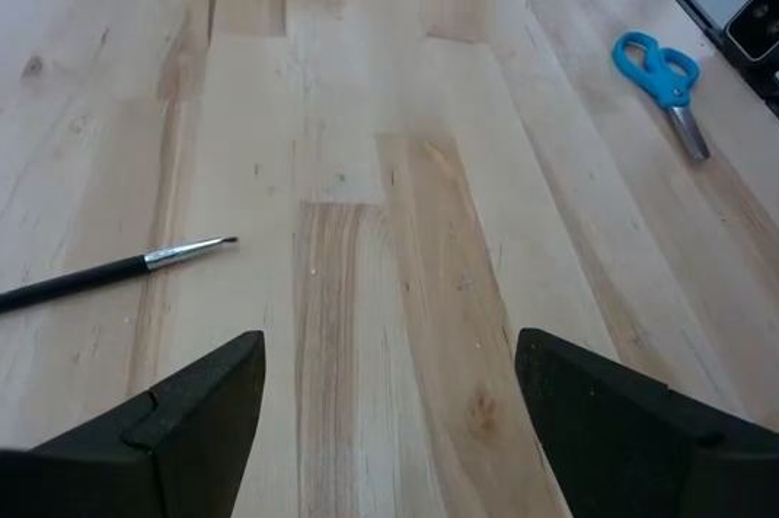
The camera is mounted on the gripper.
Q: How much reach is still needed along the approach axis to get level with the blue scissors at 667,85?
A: ~8.5 inches.
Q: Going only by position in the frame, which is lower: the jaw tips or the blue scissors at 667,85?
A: The jaw tips.
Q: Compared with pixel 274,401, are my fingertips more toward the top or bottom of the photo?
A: Top.
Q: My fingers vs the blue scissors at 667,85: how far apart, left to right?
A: Right 7.4 inches.
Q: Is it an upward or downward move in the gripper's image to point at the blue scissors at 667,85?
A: Up.
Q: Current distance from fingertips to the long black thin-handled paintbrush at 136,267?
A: ~4.4 inches.
